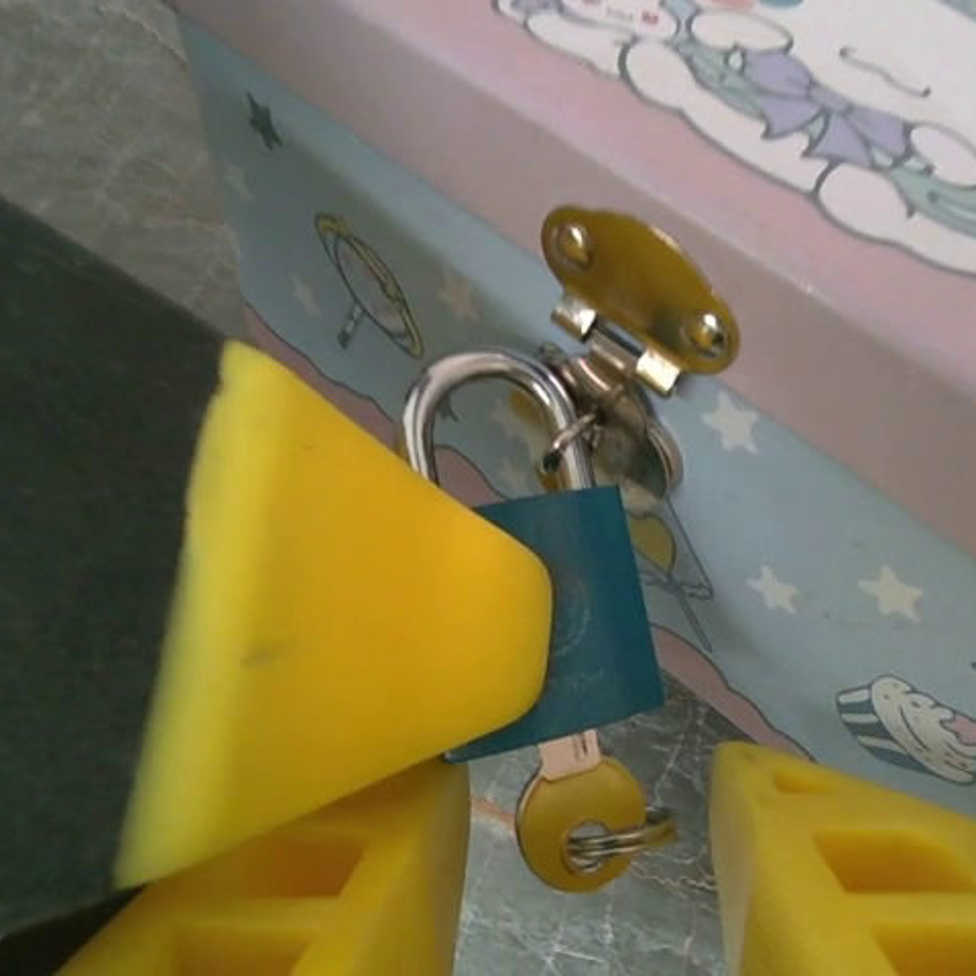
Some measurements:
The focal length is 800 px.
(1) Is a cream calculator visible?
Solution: no
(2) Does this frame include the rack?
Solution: no
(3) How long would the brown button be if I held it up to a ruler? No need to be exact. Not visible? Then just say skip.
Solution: skip
